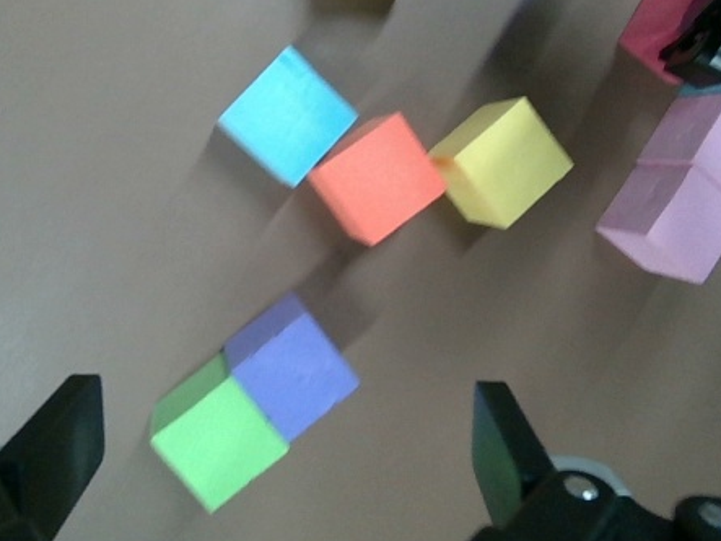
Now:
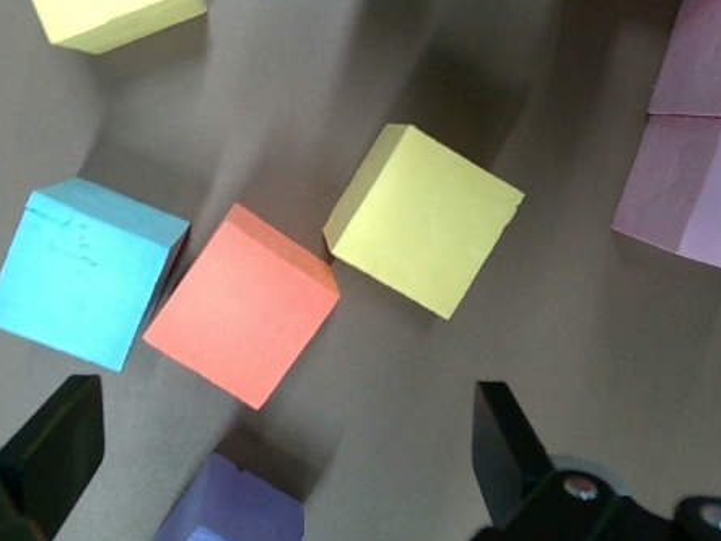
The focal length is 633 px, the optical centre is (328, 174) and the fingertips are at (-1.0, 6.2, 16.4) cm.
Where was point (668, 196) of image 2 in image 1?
[643, 208]
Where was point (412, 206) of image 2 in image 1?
[509, 147]
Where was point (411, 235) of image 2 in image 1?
[504, 165]
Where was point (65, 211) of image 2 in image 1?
[304, 67]
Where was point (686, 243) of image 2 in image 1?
[650, 235]
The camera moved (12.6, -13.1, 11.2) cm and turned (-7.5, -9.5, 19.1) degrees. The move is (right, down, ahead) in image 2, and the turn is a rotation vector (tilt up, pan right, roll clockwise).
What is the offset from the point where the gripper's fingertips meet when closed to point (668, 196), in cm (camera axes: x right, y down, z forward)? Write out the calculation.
In image 1: (643, 208)
Lens distortion: small
Corrected for the turn = (643, 208) rotated by (7.5, 9.5, -19.1) degrees = (769, -11)
Parallax in y = -11 − 196 = -207 px
Pixels from centre = -11 − 174 = -185 px
Depth = (focal length × move down − pixels from centre × move ahead) ÷ parallax = (633 × (-13.1) − (-185) × 11.2) ÷ (-207) = (-8292.3 − (-2072)) ÷ (-207) = -6220.3 ÷ (-207) = 30.0 cm
Right of the camera = (x − centre x) × depth ÷ focal length = (668 − 328) × 30.0 ÷ 633 = 16.1 cm
Down from the camera = (y − centre y) × depth ÷ focal length = (196 − 174) × 30.0 ÷ 633 = 1.0 cm
Offset = (right, down, depth) − fingertips = (16.1, 1.0, 30.0) − (-1.0, 6.2, 16.4) = (17.1, -5.2, 13.6) cm
If I closed now, would that point be between the fingertips? no
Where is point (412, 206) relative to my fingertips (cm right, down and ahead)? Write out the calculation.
In image 1: (509, 147)
Lens distortion: small
Corrected for the turn = (509, 147) rotated by (7.5, 9.5, -19.1) degrees = (597, -22)
Parallax in y = -22 − 206 = -228 px
Pixels from centre = -22 − 174 = -196 px
Depth = (focal length × move down − pixels from centre × move ahead) ÷ parallax = (633 × (-13.1) − (-196) × 11.2) ÷ (-228) = (-8292.3 − (-2195.2)) ÷ (-228) = -6097.1 ÷ (-228) = 26.7 cm
Right of the camera = (x − centre x) × depth ÷ focal length = (412 − 328) × 26.7 ÷ 633 = 3.5 cm
Down from the camera = (y − centre y) × depth ÷ focal length = (206 − 174) × 26.7 ÷ 633 = 1.3 cm
Offset = (right, down, depth) − fingertips = (3.5, 1.3, 26.7) − (-1.0, 6.2, 16.4) = (4.5, -4.9, 10.3) cm
If I closed now, would that point be between the fingertips? no
